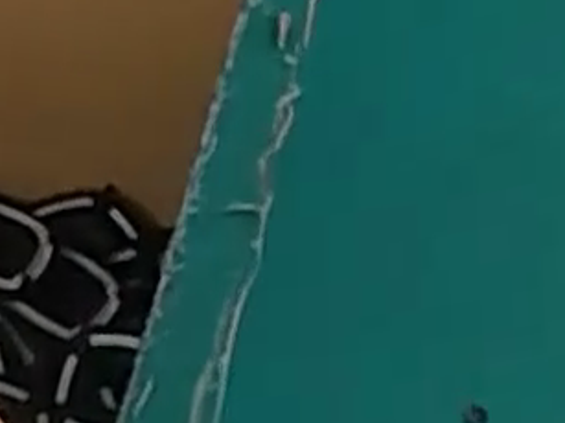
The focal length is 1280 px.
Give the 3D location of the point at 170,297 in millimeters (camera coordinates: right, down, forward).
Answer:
(-26, 20, 302)

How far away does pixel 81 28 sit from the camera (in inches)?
44.31

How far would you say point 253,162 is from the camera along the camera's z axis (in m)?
0.329

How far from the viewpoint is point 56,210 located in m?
1.122

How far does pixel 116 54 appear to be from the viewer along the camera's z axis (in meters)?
1.151

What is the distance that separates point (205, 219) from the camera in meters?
0.316

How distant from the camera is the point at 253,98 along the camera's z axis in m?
0.340

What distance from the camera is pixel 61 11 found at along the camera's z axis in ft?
3.629

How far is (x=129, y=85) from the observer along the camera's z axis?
1185mm

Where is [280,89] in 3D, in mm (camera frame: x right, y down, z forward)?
(0, -33, 341)

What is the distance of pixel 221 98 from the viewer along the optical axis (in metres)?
0.339

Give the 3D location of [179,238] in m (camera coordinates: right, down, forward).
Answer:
(-0.025, 0.006, 0.312)
